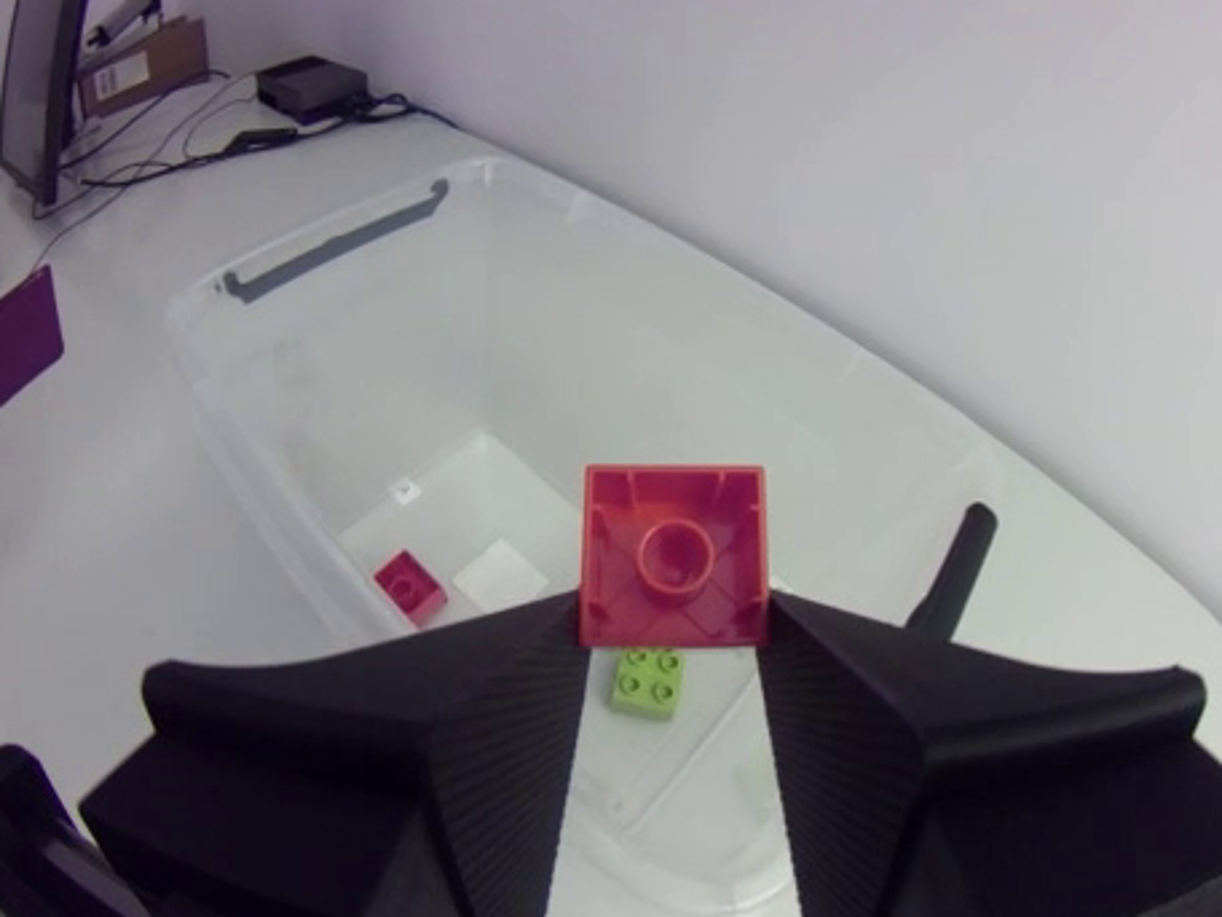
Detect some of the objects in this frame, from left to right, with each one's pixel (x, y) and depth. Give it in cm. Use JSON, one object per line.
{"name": "clear plastic bin", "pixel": [435, 368], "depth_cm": 32.3}
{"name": "green toy brick", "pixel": [647, 682], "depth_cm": 27.6}

